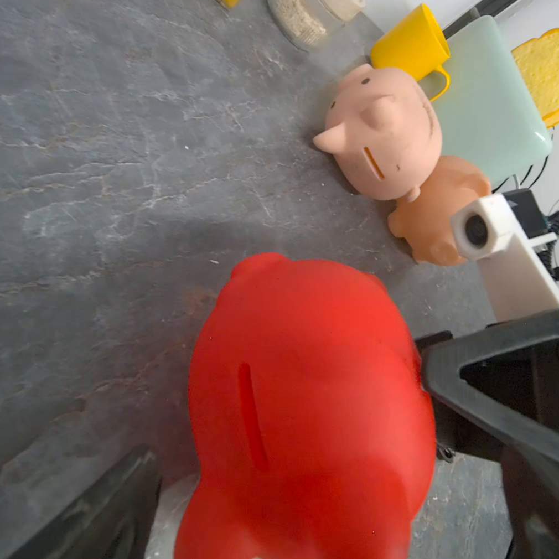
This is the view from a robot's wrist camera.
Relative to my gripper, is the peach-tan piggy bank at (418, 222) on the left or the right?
Right.

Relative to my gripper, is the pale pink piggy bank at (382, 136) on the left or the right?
Right.

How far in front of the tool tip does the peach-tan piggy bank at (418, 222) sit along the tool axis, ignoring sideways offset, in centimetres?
Approximately 28.8 cm.

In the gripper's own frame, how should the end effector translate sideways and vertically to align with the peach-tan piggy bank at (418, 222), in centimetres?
9.3 cm right, 7.2 cm down.

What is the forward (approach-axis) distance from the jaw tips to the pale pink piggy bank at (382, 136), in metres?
Approximately 0.256 m.

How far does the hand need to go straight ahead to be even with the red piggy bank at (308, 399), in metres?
Approximately 0.023 m.

